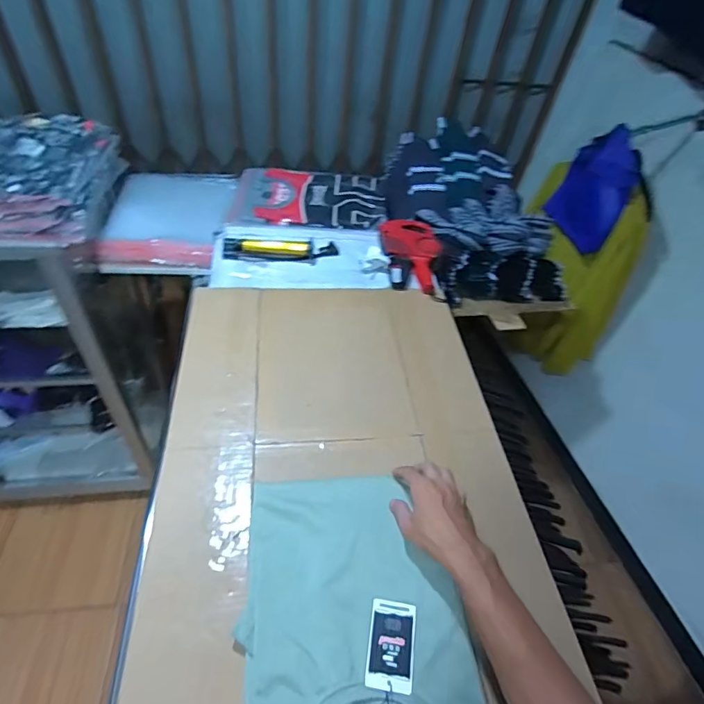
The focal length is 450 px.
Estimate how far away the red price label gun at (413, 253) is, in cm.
99.6
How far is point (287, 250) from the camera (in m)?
0.967
